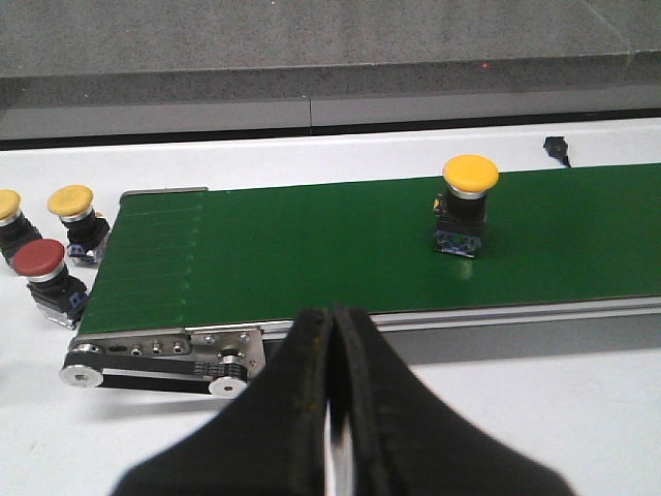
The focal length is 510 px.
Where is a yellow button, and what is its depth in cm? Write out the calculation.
Pixel: (469, 173)
Edge pixels: (443, 173), (498, 173)
Size in pixels = 498 - 443 = 55 px
Physical size ≈ 3.8 cm
Distance from the camera = focal length × physical size / size in pixels = 510 × 3.8 / 55 = 35.2 cm
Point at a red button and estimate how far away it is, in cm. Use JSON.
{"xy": [39, 257], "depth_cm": 39.8}
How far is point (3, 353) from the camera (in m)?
0.421
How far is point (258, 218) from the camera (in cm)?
43.6
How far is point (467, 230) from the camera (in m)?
0.380
